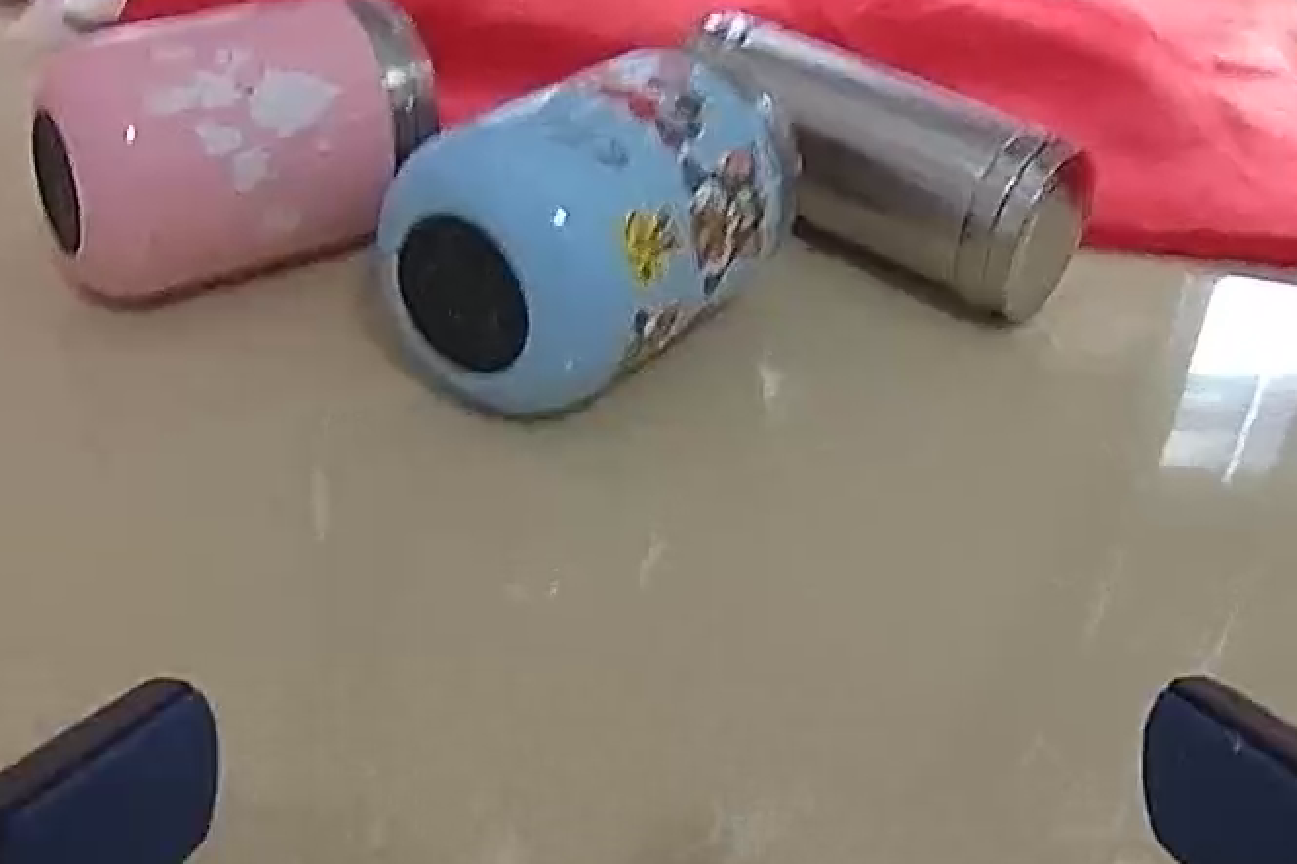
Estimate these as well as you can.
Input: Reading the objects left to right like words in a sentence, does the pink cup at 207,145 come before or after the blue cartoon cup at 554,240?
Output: before
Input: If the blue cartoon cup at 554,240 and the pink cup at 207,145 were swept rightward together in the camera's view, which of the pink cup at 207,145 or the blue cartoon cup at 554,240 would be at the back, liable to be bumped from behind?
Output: the pink cup
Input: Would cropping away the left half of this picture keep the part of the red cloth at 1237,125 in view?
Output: yes
